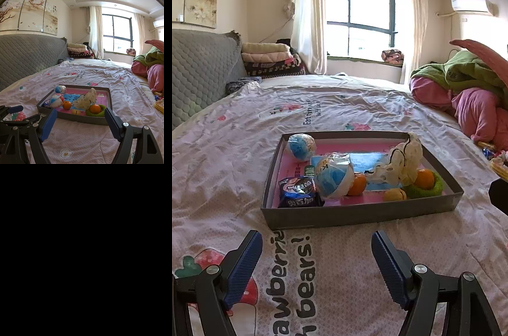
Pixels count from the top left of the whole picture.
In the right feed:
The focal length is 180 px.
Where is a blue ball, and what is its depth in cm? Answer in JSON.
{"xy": [302, 146], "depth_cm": 30.5}
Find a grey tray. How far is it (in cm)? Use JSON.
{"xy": [359, 215], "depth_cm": 21.7}
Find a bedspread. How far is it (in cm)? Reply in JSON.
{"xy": [205, 189], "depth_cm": 26.8}
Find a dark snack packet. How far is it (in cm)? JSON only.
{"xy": [299, 192], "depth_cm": 23.5}
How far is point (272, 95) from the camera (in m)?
0.76
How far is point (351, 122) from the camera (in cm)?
50.2
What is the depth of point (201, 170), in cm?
30.9
